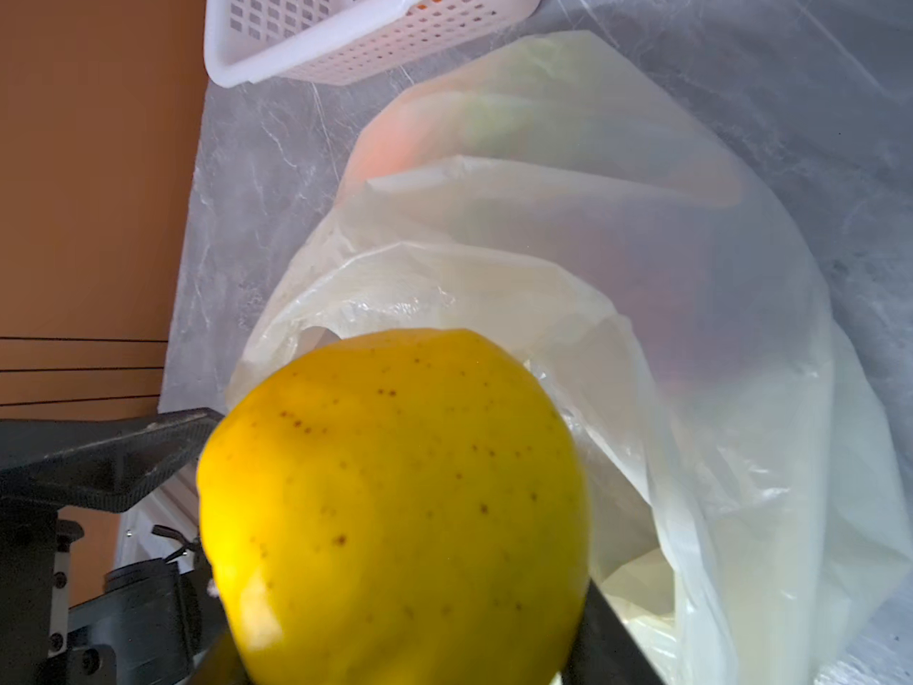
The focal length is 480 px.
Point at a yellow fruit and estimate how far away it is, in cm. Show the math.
Pixel: (396, 517)
Edge pixels: (225, 607), (584, 490)
Apparent size = √((584 - 225)² + (607 - 490)²) = 378 px
True size ≈ 5.9 cm
Distance = focal length · true size / apparent size = 480 · 5.9 / 378 = 7.5 cm
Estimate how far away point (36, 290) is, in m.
0.547
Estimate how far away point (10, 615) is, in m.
0.158
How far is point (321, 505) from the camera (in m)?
0.069
